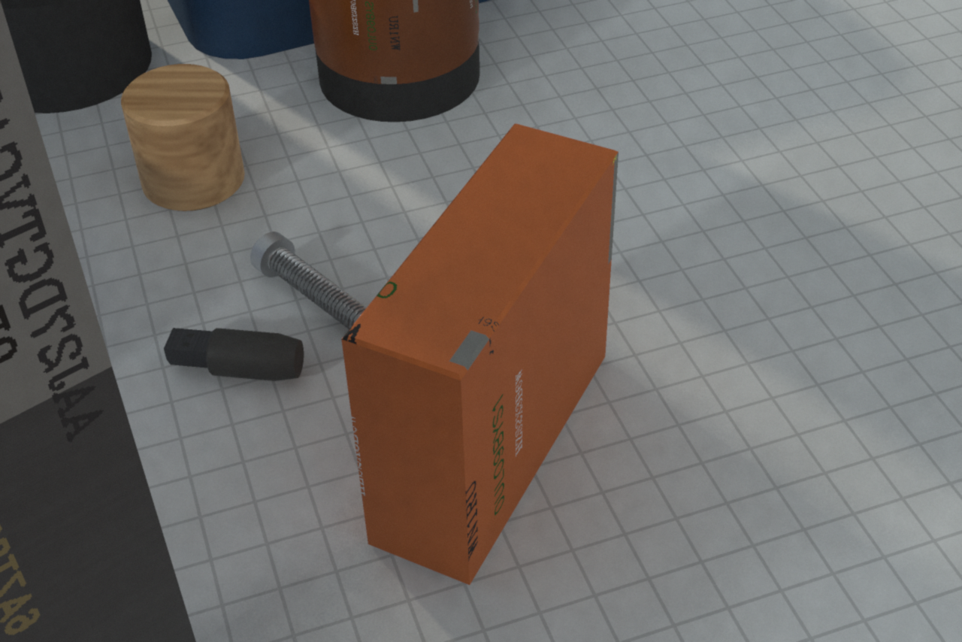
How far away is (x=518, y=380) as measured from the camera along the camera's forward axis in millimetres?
291

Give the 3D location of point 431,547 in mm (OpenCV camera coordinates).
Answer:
(-11, 52, 301)

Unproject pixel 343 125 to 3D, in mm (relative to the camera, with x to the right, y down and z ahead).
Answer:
(-46, -65, 437)

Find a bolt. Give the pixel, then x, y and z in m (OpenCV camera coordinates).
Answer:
(304,277), at (-0.050, -0.012, 0.369)

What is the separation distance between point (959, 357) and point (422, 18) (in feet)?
0.622

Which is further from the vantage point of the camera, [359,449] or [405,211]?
[405,211]

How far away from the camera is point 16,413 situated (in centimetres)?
14.5

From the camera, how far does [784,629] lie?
29.5 centimetres

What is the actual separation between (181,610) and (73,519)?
0.097 ft

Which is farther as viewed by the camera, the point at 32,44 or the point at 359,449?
the point at 32,44

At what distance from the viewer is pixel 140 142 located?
1.283 ft

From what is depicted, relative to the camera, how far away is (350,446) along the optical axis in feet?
1.103

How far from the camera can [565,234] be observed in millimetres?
290

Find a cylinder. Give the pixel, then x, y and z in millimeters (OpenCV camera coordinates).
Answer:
(183, 136), at (-87, -54, 386)

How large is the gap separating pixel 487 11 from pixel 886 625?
0.917ft

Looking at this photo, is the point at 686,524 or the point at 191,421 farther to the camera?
the point at 191,421

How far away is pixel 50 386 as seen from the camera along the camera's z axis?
0.479 feet

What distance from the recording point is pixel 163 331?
0.368 meters

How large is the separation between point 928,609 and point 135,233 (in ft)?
0.810
